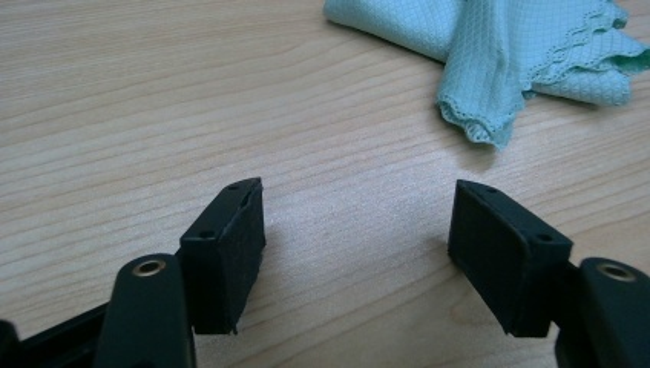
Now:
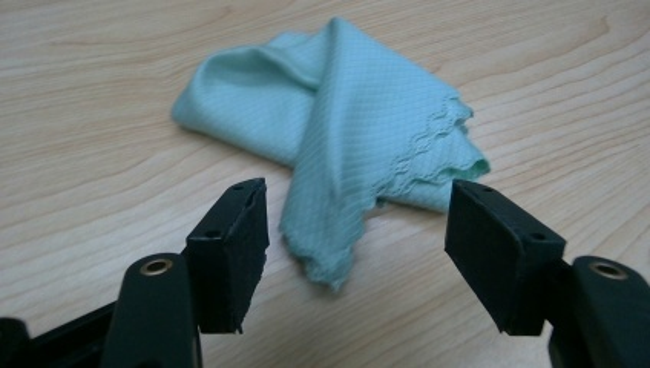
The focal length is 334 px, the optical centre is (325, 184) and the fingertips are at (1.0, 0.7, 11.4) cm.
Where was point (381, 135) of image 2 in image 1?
[537, 27]
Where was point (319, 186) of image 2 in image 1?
[485, 57]
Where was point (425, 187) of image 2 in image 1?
[584, 75]
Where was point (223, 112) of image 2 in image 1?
[379, 1]
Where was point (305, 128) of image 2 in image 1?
[458, 18]
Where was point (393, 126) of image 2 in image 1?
[548, 20]
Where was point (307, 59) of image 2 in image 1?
out of view
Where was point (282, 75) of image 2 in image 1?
out of view
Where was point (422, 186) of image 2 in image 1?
[580, 74]
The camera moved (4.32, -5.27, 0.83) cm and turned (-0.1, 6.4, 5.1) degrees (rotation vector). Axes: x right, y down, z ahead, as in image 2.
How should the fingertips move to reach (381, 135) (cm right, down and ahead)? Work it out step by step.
Same point in image 1: (537, 27)
Lens distortion: small
With the camera's turn undone = (537, 27) rotated by (0.1, -6.4, -5.1) degrees = (475, 20)
Shift in y = 20 - 135 = -115 px
Pixels from centre = 20 - 184 = -164 px
Depth = (focal length × move down - pixels from centre × move ahead) / shift = (334 × (-5.27) - (-164) × 0.83) / (-115) = (-1760.18 - (-136.12)) / (-115) = -1624.06 / (-115) = 14.1 cm
Right of the camera = (x - centre x) × depth / focal length = (381 - 325) × 14.1 / 334 = 2.4 cm
Down from the camera = (y - centre y) × depth / focal length = (135 - 184) × 14.1 / 334 = -2.1 cm
From the fingertips = (right, down, depth) - fingertips = (2.4, -2.1, 14.1) - (1.0, 0.7, 11.4) = (1.4, -2.8, 2.7) cm
Between the fingers? no
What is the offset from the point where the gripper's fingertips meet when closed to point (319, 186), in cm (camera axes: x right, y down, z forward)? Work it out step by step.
Same point in image 1: (485, 57)
Lens distortion: small
With the camera's turn undone = (485, 57) rotated by (0.1, -6.4, -5.1) degrees = (430, 50)
Shift in y = 50 - 186 = -136 px
Pixels from centre = 50 - 184 = -134 px
Depth = (focal length × move down - pixels from centre × move ahead) / shift = (334 × (-5.27) - (-134) × 0.83) / (-136) = (-1760.18 - (-111.22)) / (-136) = -1648.96 / (-136) = 12.1 cm
Right of the camera = (x - centre x) × depth / focal length = (319 - 325) × 12.1 / 334 = -0.2 cm
Down from the camera = (y - centre y) × depth / focal length = (186 - 184) × 12.1 / 334 = 0.1 cm
From the fingertips = (right, down, depth) - fingertips = (-0.2, 0.1, 12.1) - (1.0, 0.7, 11.4) = (-1.2, -0.6, 0.7) cm
Between the fingers? maybe
